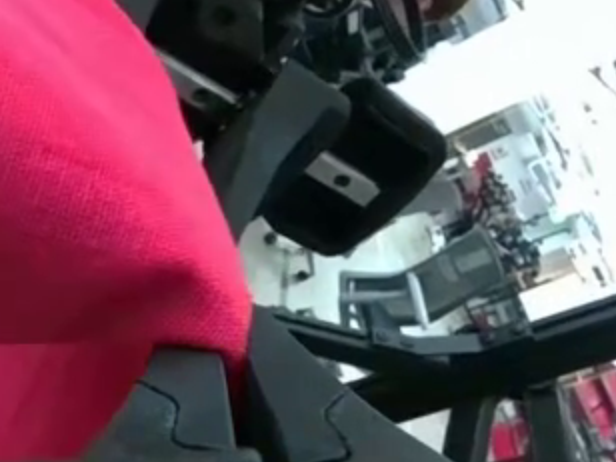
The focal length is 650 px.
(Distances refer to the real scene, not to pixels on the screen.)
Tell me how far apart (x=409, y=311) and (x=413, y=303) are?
0.04 metres

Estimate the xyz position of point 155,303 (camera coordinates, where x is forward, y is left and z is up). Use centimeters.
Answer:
(9.8, 2.4, -1.1)

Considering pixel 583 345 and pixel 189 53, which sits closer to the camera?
pixel 189 53

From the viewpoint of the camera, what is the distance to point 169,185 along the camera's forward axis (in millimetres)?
104

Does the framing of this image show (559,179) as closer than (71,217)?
No

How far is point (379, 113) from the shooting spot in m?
0.23

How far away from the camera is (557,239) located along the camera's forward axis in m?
4.44

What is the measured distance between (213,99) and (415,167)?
0.07 m

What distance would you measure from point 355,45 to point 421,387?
1.12 meters

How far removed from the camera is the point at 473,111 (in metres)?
4.66

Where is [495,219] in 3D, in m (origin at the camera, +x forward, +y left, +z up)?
(4.544, -1.186, 0.078)

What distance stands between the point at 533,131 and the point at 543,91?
270mm

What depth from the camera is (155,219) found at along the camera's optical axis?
0.10 meters

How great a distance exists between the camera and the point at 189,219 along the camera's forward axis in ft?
0.34

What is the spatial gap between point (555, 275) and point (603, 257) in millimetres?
284

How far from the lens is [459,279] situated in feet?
10.36

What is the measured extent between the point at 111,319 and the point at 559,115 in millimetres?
4789

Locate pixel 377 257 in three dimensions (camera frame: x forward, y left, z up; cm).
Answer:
(366.3, -35.3, -14.1)

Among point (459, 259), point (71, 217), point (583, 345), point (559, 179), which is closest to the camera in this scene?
point (71, 217)

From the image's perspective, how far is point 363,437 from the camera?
67mm

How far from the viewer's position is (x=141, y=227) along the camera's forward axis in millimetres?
97

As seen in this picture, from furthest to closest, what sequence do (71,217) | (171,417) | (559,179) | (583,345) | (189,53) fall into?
(559,179), (583,345), (189,53), (71,217), (171,417)

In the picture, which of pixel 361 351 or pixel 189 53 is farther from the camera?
pixel 361 351
